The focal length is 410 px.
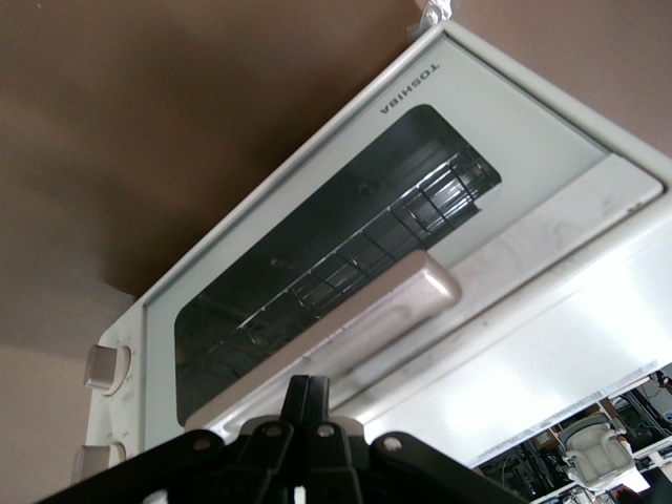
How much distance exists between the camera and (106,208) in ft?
0.959

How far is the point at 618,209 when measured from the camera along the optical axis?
0.455 ft

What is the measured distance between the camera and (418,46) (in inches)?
9.91

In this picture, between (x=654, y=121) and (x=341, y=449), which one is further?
(x=654, y=121)

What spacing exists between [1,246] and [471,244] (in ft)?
1.050

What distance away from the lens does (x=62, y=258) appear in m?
0.311

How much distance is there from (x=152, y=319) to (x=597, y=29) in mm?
417

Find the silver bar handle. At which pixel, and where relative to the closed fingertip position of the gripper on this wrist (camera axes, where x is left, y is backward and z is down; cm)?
(389, 306), offset (-2.8, 0.5, -3.4)

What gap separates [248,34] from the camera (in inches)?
9.54

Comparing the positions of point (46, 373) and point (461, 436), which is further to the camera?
point (46, 373)

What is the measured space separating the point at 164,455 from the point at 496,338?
0.119 meters

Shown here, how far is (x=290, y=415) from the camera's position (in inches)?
4.67

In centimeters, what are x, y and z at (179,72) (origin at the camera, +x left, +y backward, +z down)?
(9.9, -24.5, -11.0)

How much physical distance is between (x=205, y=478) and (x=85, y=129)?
24.8 centimetres

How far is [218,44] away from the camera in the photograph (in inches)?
9.51

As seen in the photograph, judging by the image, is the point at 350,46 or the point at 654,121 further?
the point at 654,121

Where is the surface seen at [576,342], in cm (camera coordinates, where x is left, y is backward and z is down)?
(-10.5, -17.9, 4.0)

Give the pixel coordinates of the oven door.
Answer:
(316,264)

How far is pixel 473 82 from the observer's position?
0.701 feet
